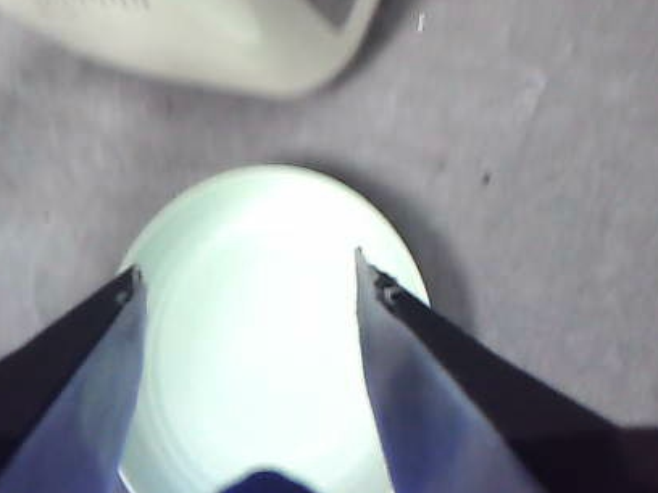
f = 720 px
Operator: How far am I from the plate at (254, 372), measured at the fingertips, in meters? Use a full sentence.
Robot: Measured at the fingertips, my distance to the plate is 0.283 metres.
